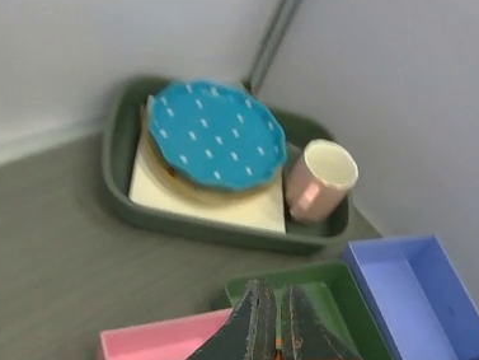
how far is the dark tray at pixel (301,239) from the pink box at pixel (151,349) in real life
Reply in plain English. A string stretched from the pink box at pixel (151,349) to the dark tray at pixel (301,239) would measure 23.5 cm.
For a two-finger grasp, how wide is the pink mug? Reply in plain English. The width of the pink mug is 8.3 cm.
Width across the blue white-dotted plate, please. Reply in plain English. The real-world width of the blue white-dotted plate is close to 19.4 cm.
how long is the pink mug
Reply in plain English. At its longest, the pink mug measures roughly 12.5 cm.
